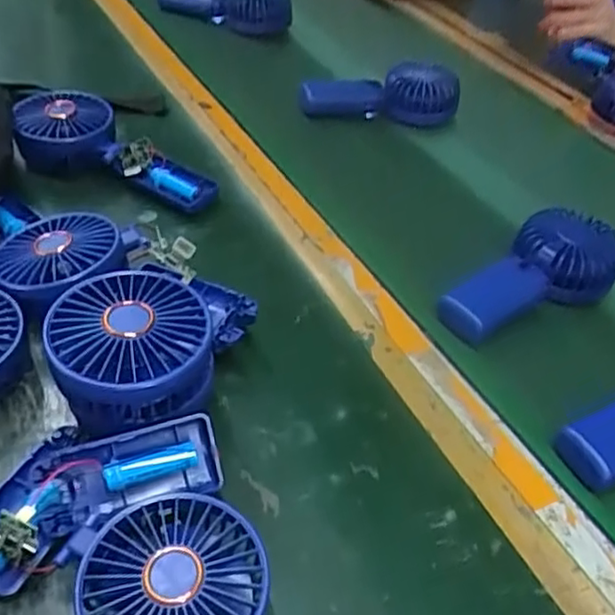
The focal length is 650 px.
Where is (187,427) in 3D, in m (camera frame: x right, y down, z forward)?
(-0.067, 0.067, 0.365)

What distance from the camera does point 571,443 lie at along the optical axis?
1.377 ft

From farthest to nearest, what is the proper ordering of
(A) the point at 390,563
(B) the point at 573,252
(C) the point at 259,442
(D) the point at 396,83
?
(D) the point at 396,83, (B) the point at 573,252, (C) the point at 259,442, (A) the point at 390,563

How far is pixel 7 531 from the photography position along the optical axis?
310 mm

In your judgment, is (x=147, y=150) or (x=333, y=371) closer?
(x=333, y=371)

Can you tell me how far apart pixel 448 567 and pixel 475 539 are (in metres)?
0.024

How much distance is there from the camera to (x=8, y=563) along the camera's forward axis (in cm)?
33.2

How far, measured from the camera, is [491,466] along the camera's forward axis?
41.2 cm

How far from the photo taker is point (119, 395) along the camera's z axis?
12.87 inches

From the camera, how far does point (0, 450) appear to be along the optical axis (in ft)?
1.290

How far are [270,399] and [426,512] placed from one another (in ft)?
0.406

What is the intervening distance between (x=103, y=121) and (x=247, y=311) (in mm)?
274

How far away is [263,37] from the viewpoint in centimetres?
90.9

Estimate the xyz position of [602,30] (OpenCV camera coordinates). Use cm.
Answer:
(40.1, -37.7, 89.2)

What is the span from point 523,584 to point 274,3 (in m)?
0.786

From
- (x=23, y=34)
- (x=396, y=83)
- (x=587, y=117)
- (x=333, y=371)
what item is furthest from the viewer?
(x=23, y=34)

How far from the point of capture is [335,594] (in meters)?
0.346

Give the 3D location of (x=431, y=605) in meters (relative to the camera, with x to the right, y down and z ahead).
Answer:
(0.066, 0.158, 0.346)

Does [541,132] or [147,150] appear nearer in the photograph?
[147,150]

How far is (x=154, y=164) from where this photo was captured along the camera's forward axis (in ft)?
1.932

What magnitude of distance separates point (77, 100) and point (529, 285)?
1.429 feet

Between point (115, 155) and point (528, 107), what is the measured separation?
0.548 metres

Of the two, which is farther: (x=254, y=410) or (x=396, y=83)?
(x=396, y=83)
